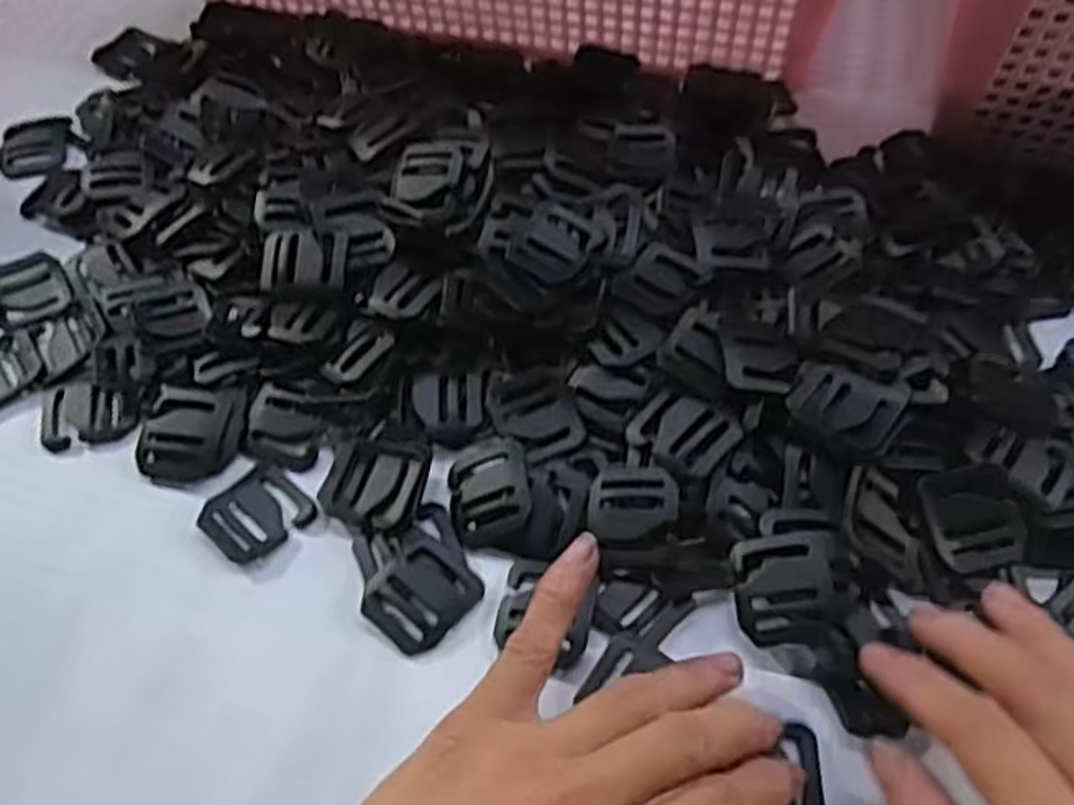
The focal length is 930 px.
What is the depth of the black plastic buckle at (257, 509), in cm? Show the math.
Endpoints: (215, 545), (296, 485)
Physical size ≈ 3.6 cm
Size in the image = √((296 − 215)² + (545 − 485)²) = 101 px
Distance from the camera = focal length × physical size / size in the image = 930 × 3.6 / 101 = 33.1 cm
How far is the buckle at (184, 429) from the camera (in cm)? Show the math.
Endpoints: (138, 435), (241, 435)
Physical size ≈ 3.8 cm
Size in the image = 241 − 138 = 103 px
Distance from the camera = focal length × physical size / size in the image = 930 × 3.8 / 103 = 34.3 cm
